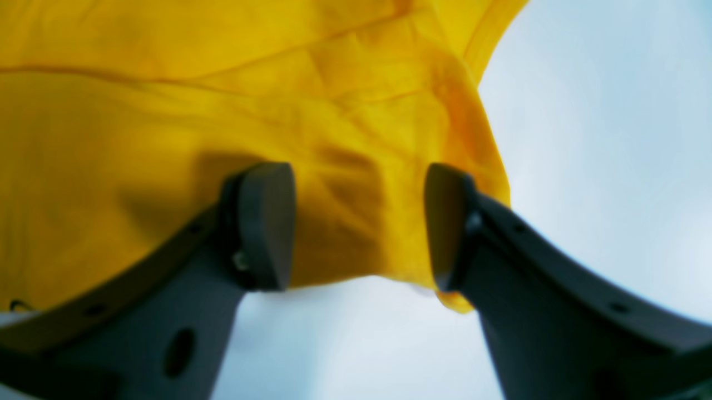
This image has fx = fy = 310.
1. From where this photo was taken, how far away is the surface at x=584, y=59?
Approx. 223 mm
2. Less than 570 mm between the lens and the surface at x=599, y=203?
Yep
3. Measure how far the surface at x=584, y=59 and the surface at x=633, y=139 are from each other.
Approx. 77 mm
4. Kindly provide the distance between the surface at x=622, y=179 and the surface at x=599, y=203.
Approx. 29 mm
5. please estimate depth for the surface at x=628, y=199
Approx. 241 mm
